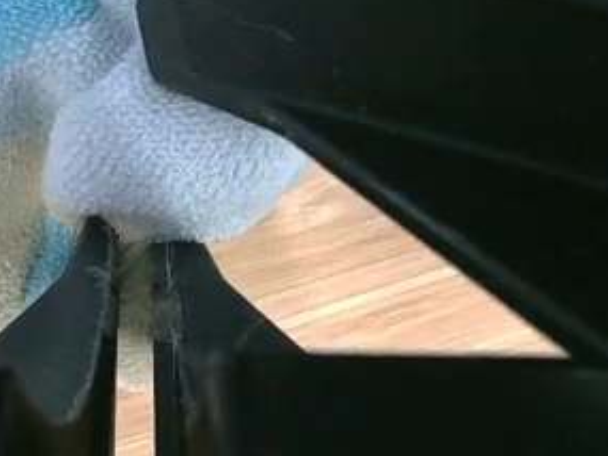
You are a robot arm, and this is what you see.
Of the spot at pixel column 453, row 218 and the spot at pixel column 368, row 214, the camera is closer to the spot at pixel column 453, row 218.
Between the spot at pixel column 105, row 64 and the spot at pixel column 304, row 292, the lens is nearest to the spot at pixel column 105, row 64.
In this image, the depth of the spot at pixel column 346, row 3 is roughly 7.6 centimeters.
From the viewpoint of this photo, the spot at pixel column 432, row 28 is 6.9 centimeters away.
